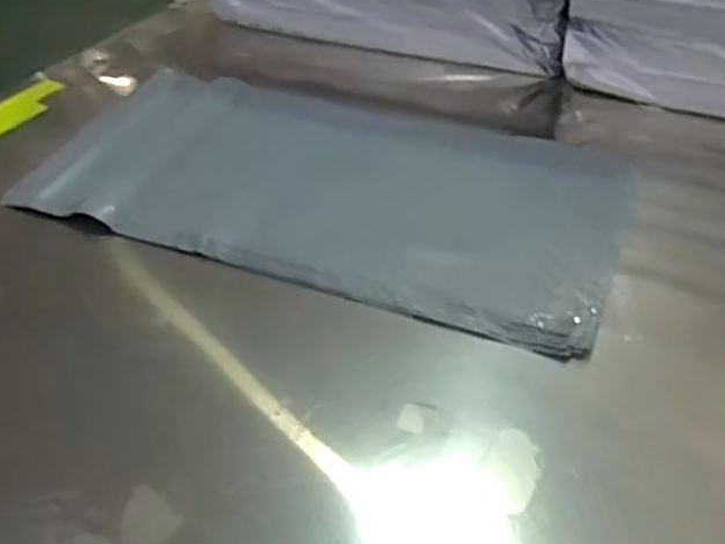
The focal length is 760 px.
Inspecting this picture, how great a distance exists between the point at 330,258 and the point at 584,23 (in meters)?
0.51

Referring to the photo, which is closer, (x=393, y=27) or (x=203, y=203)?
(x=203, y=203)

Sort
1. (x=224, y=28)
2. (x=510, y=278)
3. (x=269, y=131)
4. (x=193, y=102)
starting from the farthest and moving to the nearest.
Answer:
1. (x=224, y=28)
2. (x=193, y=102)
3. (x=269, y=131)
4. (x=510, y=278)

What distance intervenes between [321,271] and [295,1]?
2.071ft

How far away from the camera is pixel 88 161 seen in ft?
3.42

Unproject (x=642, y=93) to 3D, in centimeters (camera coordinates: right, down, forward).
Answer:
(39.6, -25.2, 106.6)

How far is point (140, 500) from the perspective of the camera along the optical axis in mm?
649

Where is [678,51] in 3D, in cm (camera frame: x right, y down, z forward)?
(42.5, -29.7, 101.2)

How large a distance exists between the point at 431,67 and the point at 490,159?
35.7 cm

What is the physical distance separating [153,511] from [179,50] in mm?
896

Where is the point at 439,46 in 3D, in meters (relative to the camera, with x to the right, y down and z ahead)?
(0.125, -0.364, 1.218)

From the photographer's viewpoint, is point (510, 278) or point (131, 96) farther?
point (131, 96)

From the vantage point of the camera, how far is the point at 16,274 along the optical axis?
88.6cm

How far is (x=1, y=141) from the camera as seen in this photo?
1118 mm

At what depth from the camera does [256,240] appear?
34.90 inches

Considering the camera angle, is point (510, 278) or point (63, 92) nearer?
point (510, 278)

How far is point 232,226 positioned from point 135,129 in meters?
0.31

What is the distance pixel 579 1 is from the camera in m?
1.02

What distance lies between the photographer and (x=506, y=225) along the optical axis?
0.88 meters

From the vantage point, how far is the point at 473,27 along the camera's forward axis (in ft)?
3.76

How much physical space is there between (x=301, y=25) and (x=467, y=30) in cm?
30.5

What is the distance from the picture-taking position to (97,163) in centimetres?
103.6

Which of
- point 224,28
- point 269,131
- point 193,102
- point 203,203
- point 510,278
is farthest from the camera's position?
point 224,28
